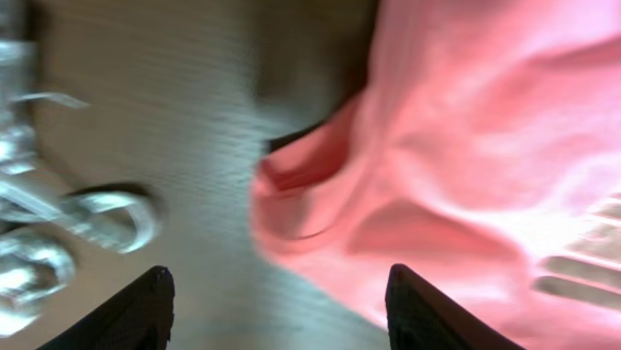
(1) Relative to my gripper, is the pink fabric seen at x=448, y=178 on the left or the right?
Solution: right
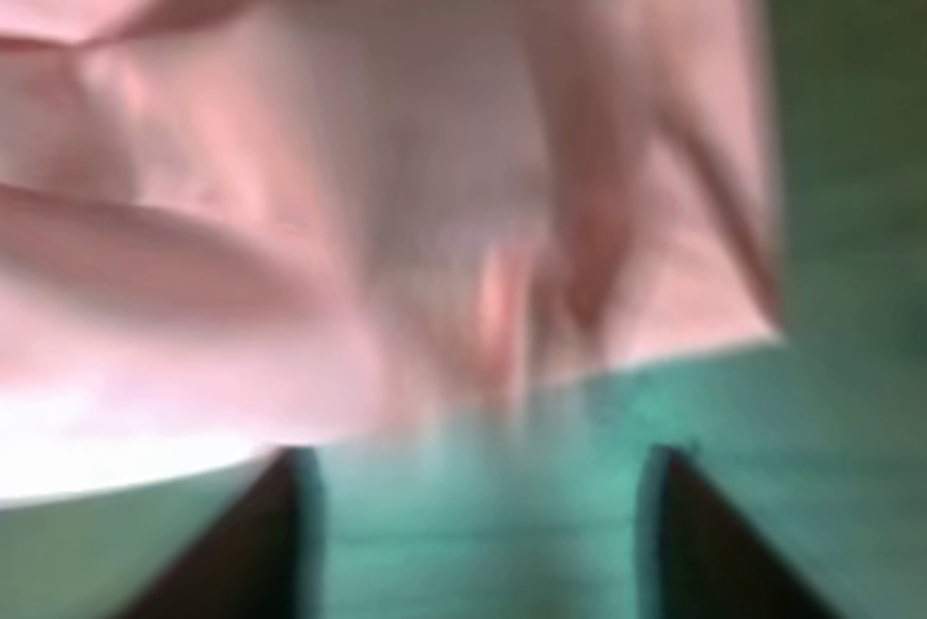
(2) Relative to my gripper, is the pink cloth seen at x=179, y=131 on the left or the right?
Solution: left
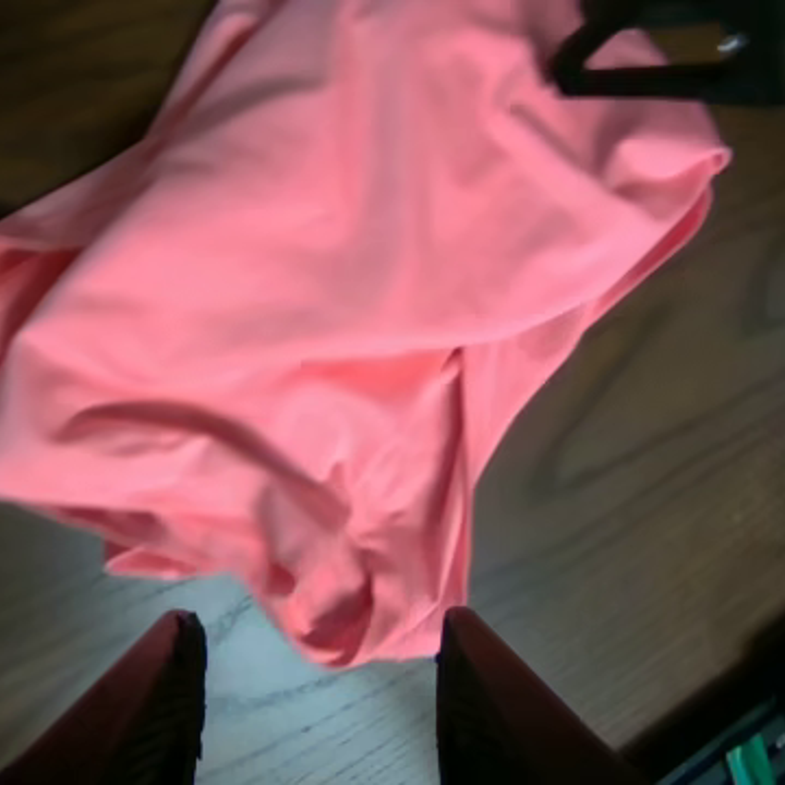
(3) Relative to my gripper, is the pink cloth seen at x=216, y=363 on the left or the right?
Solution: left
